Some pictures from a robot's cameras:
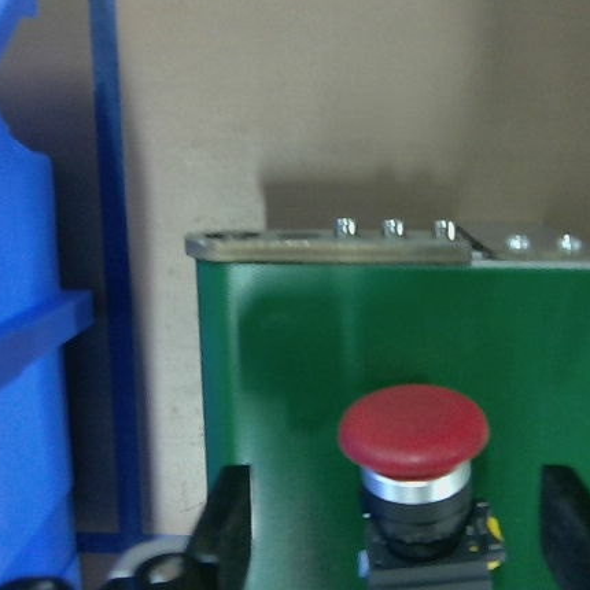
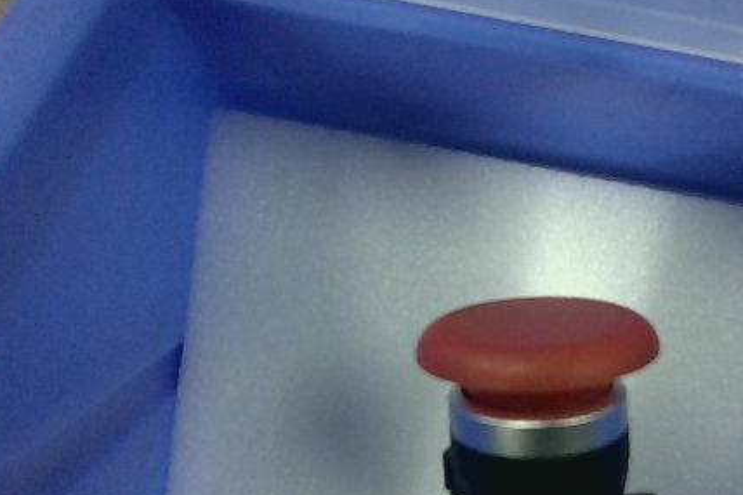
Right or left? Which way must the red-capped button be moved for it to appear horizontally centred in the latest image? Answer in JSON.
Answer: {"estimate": "left"}
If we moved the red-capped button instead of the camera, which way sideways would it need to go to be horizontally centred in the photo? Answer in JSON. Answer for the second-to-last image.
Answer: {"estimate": "left"}
